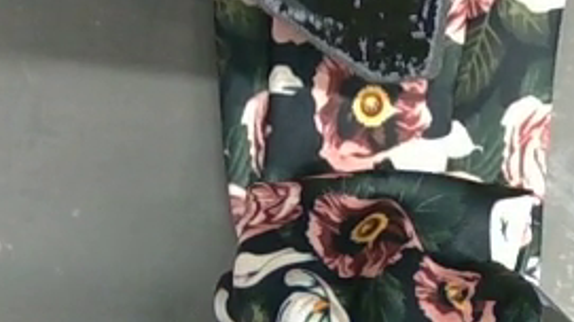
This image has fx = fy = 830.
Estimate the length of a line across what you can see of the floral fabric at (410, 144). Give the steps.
Physical span ~ 5.5 cm
Edges: (225, 136), (547, 150)
Span in pixels = sqrt((547 - 225)**2 + (150 - 136)**2) = 322 px
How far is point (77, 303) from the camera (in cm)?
15.0
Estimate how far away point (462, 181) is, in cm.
13.3
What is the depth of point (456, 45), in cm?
13.8
